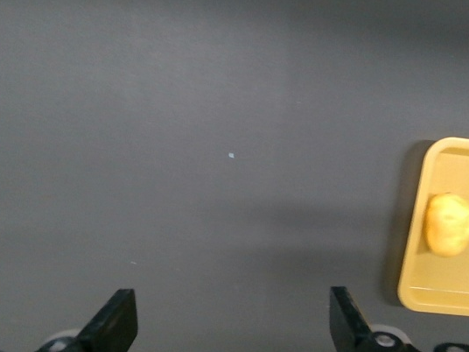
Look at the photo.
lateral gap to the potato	right: 28.2 centimeters
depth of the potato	47.1 centimeters
